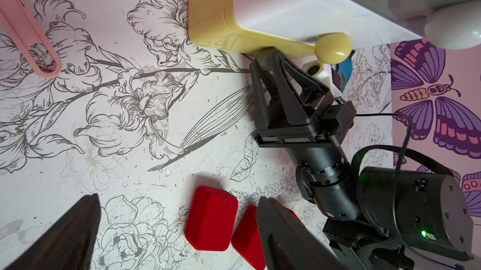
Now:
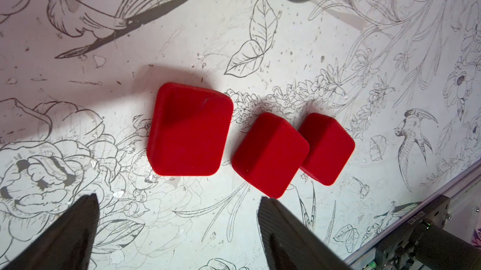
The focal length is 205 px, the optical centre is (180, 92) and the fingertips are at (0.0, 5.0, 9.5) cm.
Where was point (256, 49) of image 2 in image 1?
[247, 164]
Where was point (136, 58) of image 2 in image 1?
[186, 170]
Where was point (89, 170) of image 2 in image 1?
[150, 245]
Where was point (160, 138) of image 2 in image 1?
[196, 220]
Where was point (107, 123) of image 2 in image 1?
[165, 212]
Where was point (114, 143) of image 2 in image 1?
[166, 225]
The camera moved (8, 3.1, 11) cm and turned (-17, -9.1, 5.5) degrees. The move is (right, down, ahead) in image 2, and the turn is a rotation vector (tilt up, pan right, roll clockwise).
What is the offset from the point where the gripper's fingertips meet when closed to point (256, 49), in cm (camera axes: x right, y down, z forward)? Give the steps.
In image 1: (247, 164)
Lens distortion: small, but non-square pixels can throw off triangulation
Estimated depth ≈ 17.1 cm
Right of the camera ≈ 6.4 cm
Down from the camera ≈ -3.3 cm
From the fingertips = (right, down, depth) - fingertips = (6.4, -3.3, 17.1) - (0.0, 5.0, 9.5) = (6.4, -8.3, 7.6) cm
Between the fingers? no
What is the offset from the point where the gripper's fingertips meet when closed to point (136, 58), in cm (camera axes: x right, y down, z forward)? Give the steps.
In image 1: (186, 170)
Lens distortion: small
Corrected for the turn = (186, 170) rotated by (17, 9.1, -5.5) degrees = (222, 104)
Parallax in x = 222 - 136 = 86 px
Pixels from centre = 222 - 180 = 42 px
Depth = (focal length · move right - pixels from centre · move ahead) / parallax = (205 · 8 - 42 · 11) / 86 = (1640 - 462) / 86 = 1178 / 86 = 13.7 cm
Right of the camera ≈ -2.9 cm
Down from the camera ≈ -2.1 cm
From the fingertips = (right, down, depth) - fingertips = (-2.9, -2.1, 13.7) - (0.0, 5.0, 9.5) = (-2.9, -7.1, 4.2) cm
Between the fingers? no
